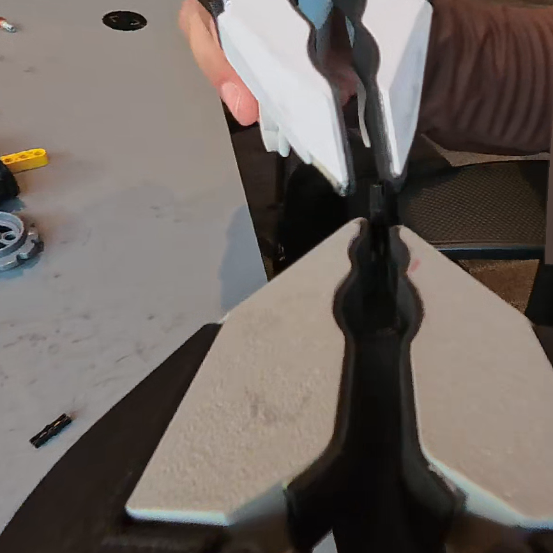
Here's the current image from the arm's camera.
the spot at <309, 394> depth: 82 millimetres.
the desk located at <66, 361> depth: 270 millimetres.
the spot at <373, 139> depth: 139 millimetres.
the spot at <76, 281> depth: 300 millimetres.
the loose black pin located at <51, 430> depth: 244 millimetres.
the spot at <483, 331> depth: 88 millimetres.
range to the spot at <232, 226>: 332 millimetres.
